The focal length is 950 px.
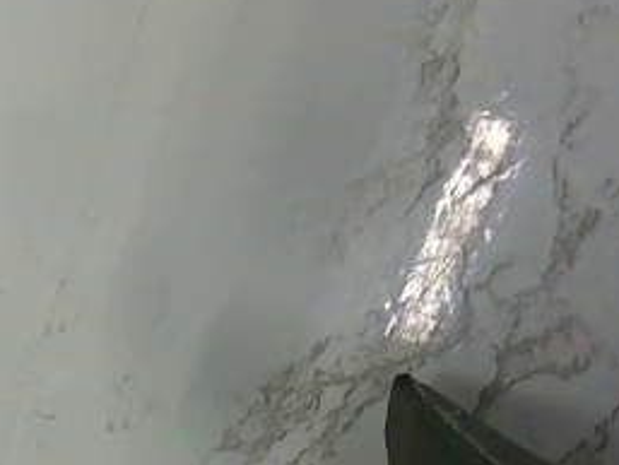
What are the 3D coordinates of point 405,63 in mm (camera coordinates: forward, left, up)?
(157, -15, 27)

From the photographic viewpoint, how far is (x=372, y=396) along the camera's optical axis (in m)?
0.158

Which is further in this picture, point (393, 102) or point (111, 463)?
point (111, 463)

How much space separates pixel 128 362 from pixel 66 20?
7.2 cm

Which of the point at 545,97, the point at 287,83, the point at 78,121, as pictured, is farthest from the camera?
the point at 78,121

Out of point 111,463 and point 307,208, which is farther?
point 111,463

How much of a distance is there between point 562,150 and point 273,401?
0.211ft

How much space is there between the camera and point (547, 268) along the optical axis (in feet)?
0.477

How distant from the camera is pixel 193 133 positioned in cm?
17.7

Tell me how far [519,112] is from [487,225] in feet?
0.058

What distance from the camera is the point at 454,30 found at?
0.501 ft

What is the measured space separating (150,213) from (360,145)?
0.046m

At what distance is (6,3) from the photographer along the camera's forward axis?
7.91 inches

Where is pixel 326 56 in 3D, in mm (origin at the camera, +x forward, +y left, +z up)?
(163, -2, 30)

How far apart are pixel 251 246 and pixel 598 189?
5.9cm

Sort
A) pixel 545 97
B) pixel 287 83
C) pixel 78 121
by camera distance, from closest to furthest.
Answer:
pixel 545 97 < pixel 287 83 < pixel 78 121

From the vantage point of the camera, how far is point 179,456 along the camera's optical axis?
0.177 meters

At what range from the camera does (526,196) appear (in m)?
0.147

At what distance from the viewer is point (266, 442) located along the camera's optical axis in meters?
0.168

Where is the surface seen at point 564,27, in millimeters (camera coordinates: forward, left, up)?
(145, -37, 30)

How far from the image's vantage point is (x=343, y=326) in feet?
0.528

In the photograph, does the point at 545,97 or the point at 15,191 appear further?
the point at 15,191
